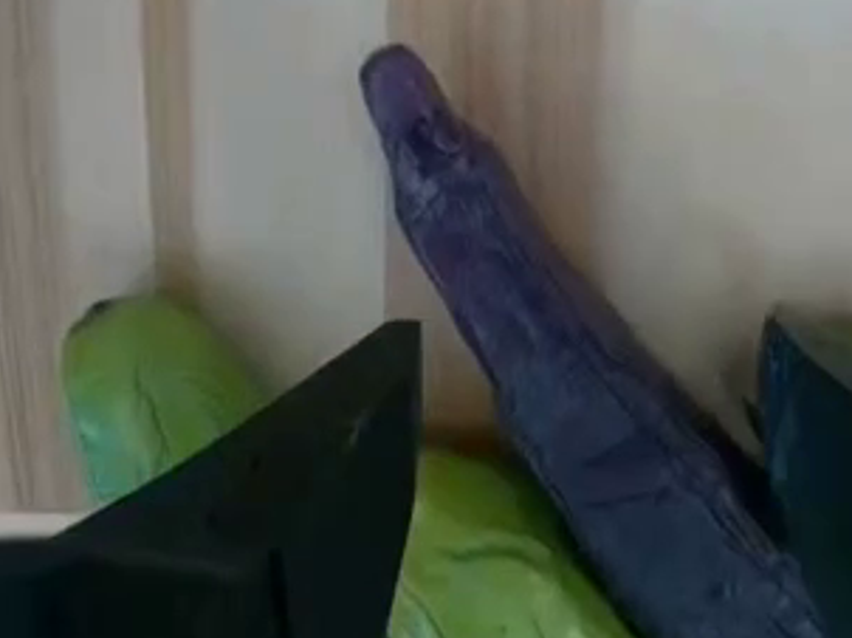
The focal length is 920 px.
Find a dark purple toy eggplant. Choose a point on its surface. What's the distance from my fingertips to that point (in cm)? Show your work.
Where the fingertips would meet: pixel (594, 360), depth ≈ 10.9 cm
Dark purple toy eggplant: pixel (562, 393), depth ≈ 15.0 cm
Ahead = object depth - fingertip depth = 15.0 - 10.9 = 4.1 cm
Right of the fingertips ≈ -0.1 cm
Down from the fingertips ≈ 1.3 cm
Total distance = sqrt(ahead^2 + right^2 + down^2) = sqrt(4.1^2 + (-0.1)^2 + 1.3^2) = 4.3 cm
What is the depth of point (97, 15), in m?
0.160
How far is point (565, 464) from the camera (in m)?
0.152
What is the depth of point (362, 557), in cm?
7.7
